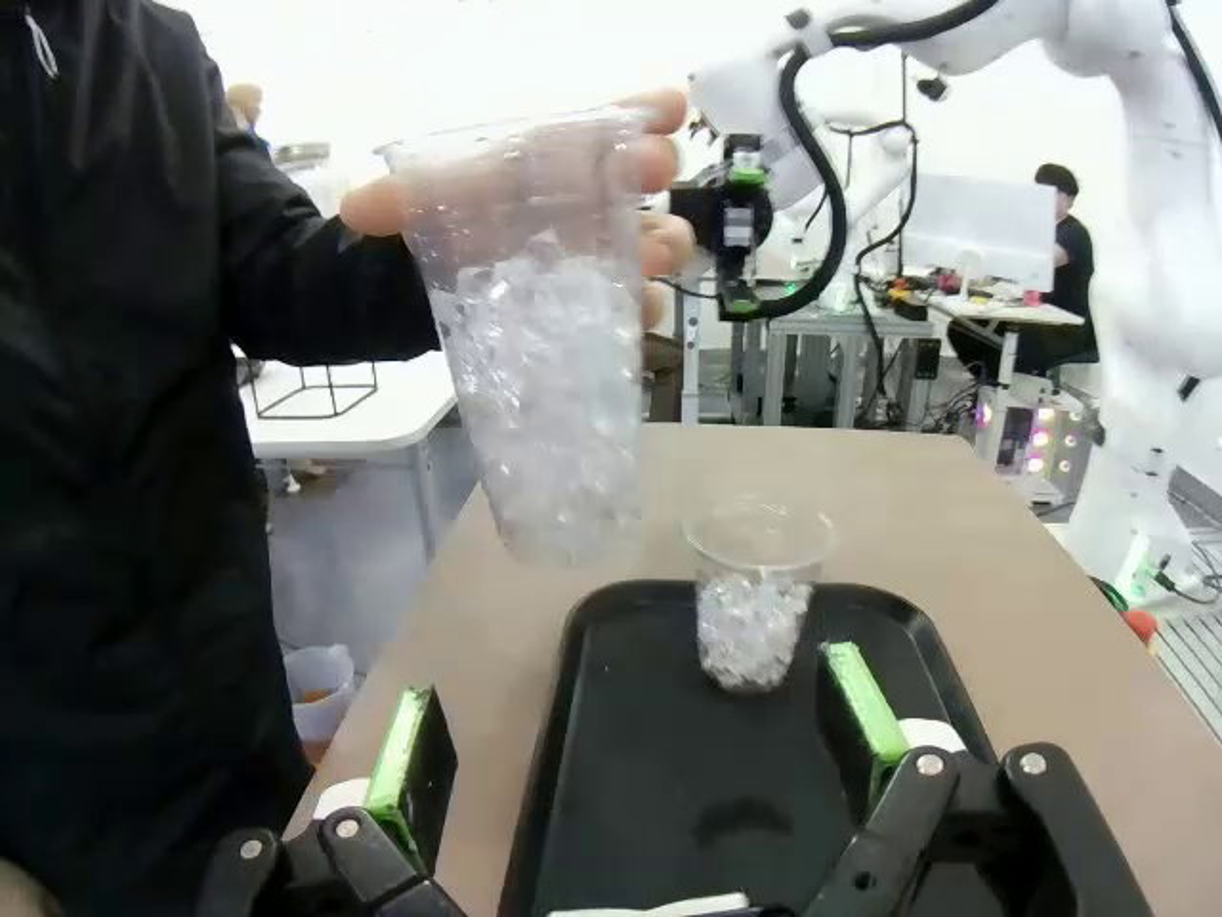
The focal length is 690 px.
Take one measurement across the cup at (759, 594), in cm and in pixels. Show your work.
True span ≈ 12.2 cm
Opposite edges: (759, 501), (759, 692)
Span in pixels = 692 - 501 = 191 px
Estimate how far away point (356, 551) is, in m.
2.386
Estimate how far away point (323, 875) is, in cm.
8.7
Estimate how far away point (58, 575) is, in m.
0.274
